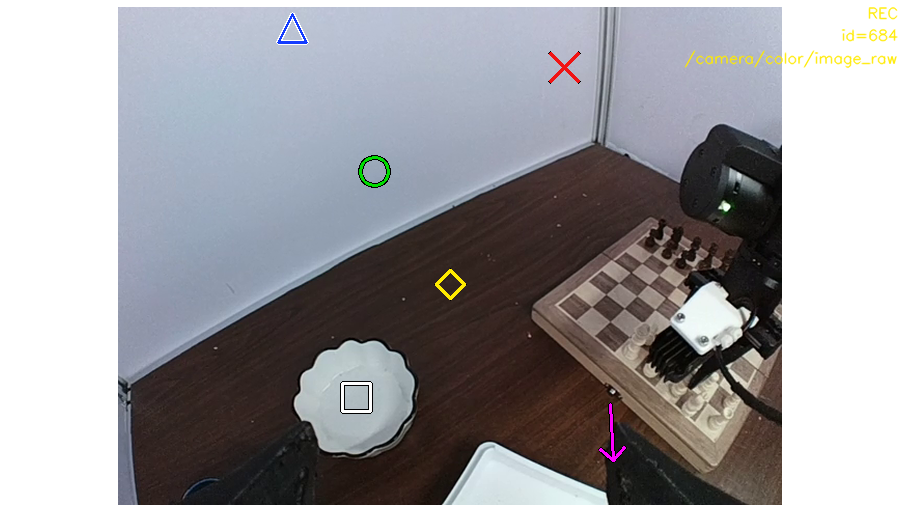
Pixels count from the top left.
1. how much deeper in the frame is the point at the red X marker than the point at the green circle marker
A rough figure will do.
Along the optical axis, the point at the red X marker is offset behind the point at the green circle marker by 104 mm.
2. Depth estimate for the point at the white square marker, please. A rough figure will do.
From where the picture was taken, the point at the white square marker is about 367 mm away.
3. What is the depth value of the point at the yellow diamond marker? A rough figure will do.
The point at the yellow diamond marker lies at roughly 491 mm from the camera.
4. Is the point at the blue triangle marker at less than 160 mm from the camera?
No.
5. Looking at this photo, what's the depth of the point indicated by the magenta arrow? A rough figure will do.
From where the picture was taken, the point indicated by the magenta arrow is about 85 mm away.
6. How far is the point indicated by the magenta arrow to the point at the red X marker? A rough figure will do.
The distance from the point indicated by the magenta arrow to the point at the red X marker is 757 mm.
